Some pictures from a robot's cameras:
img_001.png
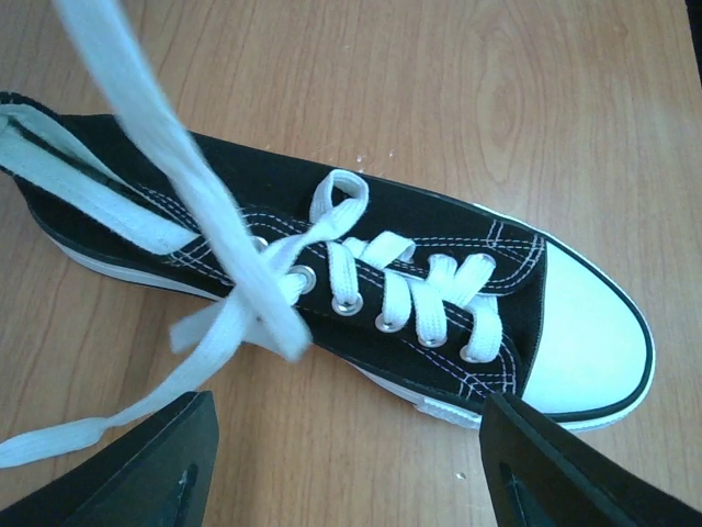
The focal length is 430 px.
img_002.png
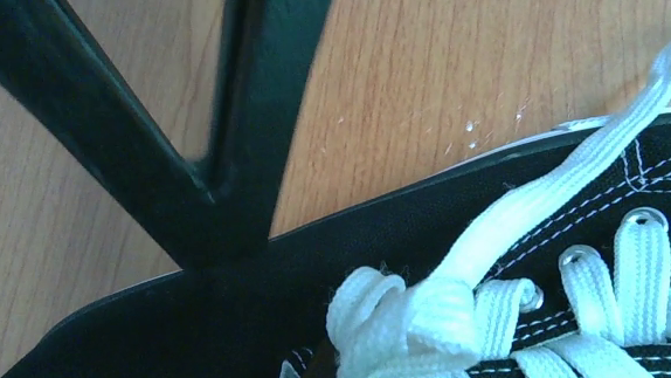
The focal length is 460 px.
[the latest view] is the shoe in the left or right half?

right

